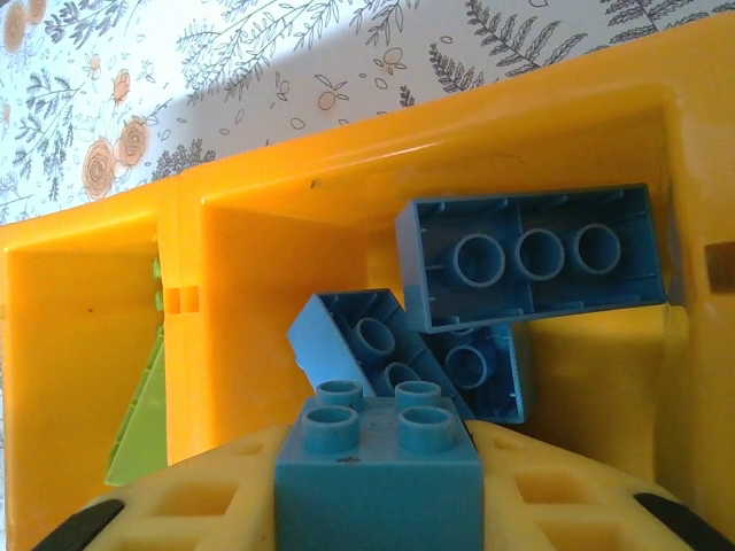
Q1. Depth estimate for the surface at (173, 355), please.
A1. I'd say 0.120 metres.

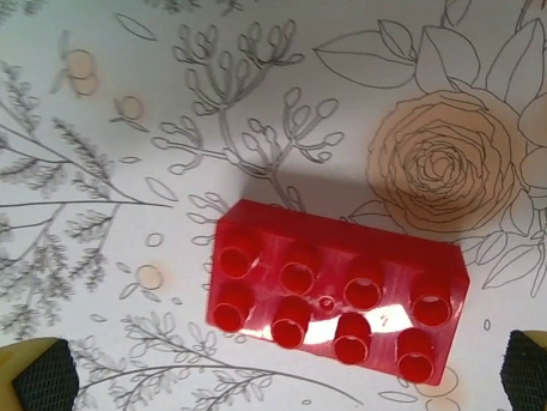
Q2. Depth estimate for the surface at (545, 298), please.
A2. I'd say 0.124 metres.

